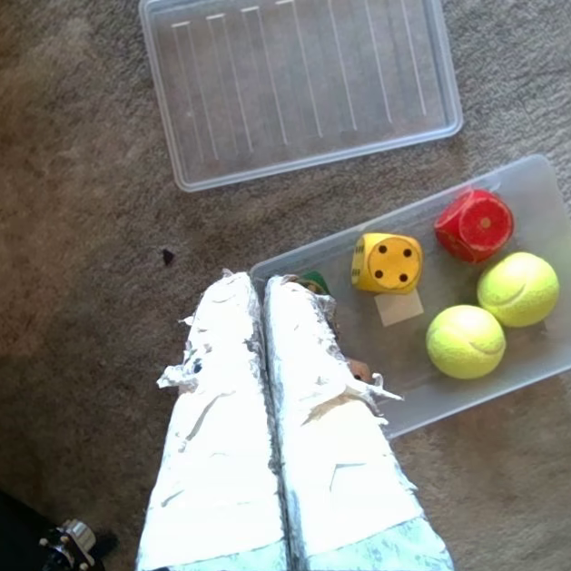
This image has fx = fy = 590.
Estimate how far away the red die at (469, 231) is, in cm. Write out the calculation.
Actual span ≈ 5.9 cm
Endpoints: (450, 251), (500, 201)
Span in the image = √((500 - 450)² + (251 - 201)²) = 71 px
Depth = focal length × actual span / span in the image = 590 × 5.9 / 71 = 49.0 cm
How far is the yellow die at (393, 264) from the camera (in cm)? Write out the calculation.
Actual span ≈ 5.9 cm
Endpoints: (353, 260), (421, 267)
Span in the image = √((421 - 353)² + (267 - 260)²) = 68 px
Depth = focal length × actual span / span in the image = 590 × 5.9 / 68 = 51.2 cm
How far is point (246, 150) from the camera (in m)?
0.564
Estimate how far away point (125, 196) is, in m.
0.571
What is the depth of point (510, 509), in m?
0.575
